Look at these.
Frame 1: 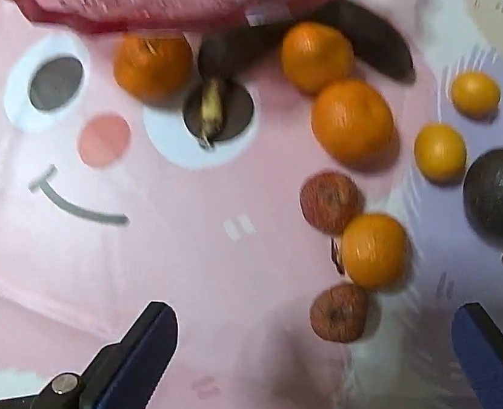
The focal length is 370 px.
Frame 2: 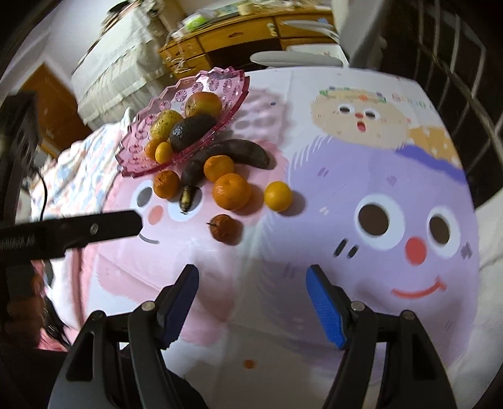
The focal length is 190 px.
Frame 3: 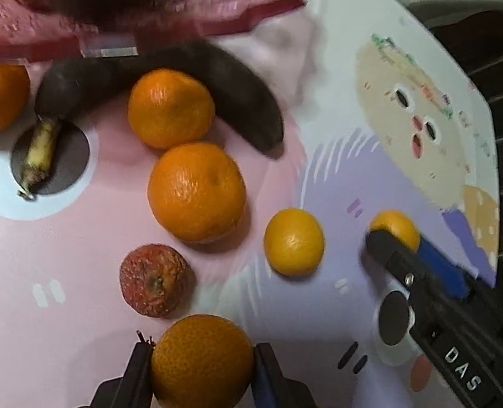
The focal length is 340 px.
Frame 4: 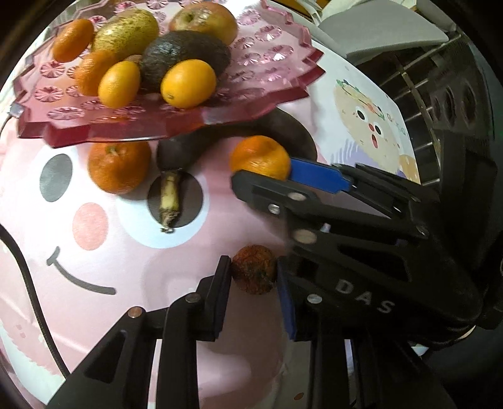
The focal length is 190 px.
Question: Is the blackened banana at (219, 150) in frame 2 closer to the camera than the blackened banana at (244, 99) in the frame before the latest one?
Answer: No.

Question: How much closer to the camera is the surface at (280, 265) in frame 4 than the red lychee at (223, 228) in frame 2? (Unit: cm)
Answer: 10.2

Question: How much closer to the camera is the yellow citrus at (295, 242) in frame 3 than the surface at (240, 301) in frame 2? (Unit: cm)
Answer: 3.3

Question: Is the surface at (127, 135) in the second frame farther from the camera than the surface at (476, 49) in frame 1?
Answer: Yes.

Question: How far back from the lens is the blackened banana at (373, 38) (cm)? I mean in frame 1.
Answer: 20.3

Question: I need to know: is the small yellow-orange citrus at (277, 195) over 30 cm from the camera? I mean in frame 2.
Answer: No.

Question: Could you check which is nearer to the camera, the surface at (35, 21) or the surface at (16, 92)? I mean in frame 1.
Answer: surface at (35, 21)

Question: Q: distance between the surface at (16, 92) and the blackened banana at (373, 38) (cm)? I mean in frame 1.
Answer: 23.5

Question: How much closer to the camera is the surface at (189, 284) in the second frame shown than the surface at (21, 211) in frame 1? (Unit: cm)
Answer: 9.5

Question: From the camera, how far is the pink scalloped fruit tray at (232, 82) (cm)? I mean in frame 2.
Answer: 28.8

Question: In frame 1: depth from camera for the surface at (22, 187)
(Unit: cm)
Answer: 20.0

